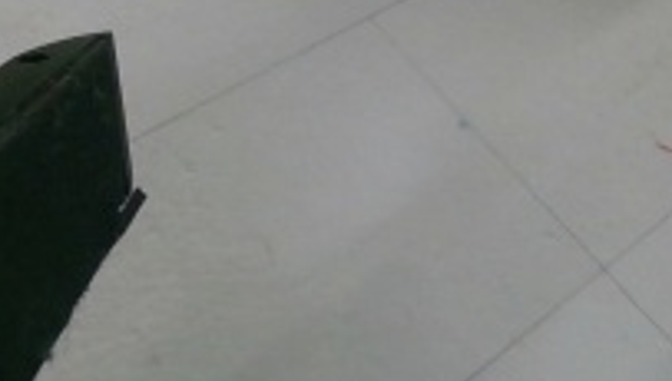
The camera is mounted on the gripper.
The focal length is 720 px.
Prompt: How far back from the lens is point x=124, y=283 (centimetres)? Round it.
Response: 16 cm

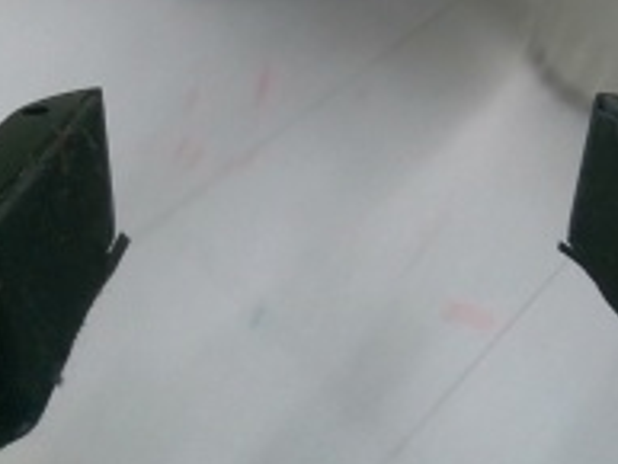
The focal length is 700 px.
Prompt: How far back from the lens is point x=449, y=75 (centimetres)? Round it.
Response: 24 cm

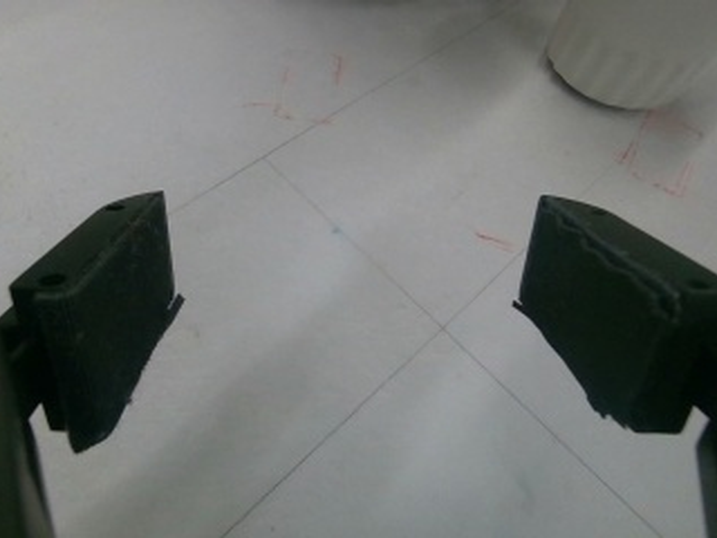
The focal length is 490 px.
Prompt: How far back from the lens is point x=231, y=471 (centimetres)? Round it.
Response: 13 cm

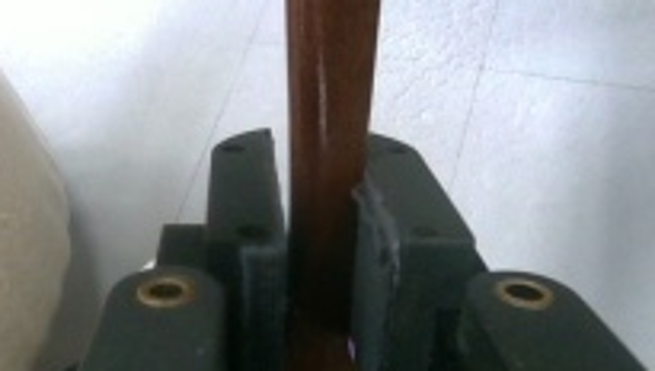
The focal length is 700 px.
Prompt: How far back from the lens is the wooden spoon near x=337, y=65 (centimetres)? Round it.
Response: 10 cm

